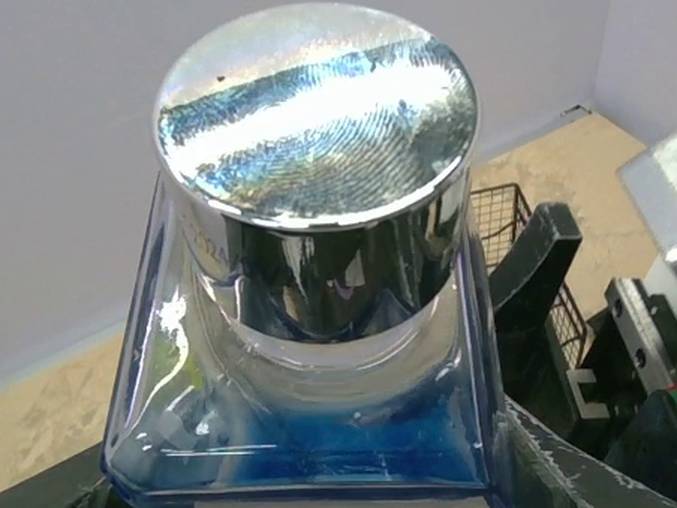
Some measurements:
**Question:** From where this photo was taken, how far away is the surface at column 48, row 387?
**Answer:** Approx. 76.7 cm.

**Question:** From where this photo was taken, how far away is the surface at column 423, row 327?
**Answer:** Approx. 8.4 cm.

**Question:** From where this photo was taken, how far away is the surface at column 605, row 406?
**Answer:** Approx. 21.0 cm.

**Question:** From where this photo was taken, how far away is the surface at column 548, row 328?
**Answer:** Approx. 24.1 cm.

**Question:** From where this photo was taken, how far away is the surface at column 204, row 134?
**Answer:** Approx. 6.2 cm.

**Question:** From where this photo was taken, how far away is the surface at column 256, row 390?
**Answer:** Approx. 8.3 cm.

